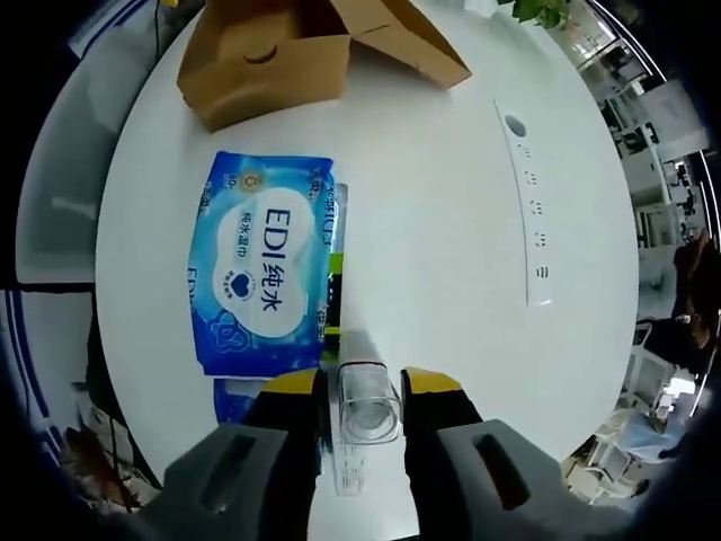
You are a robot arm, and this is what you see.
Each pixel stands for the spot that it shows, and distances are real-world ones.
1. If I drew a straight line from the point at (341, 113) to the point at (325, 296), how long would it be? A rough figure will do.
188 mm.
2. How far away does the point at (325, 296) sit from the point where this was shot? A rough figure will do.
166 mm.
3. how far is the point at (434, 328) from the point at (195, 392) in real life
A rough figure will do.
259 mm.
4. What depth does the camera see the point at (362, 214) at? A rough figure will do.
211 mm.
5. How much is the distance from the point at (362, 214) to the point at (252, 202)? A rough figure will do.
96 mm.
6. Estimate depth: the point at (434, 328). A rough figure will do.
215 mm.
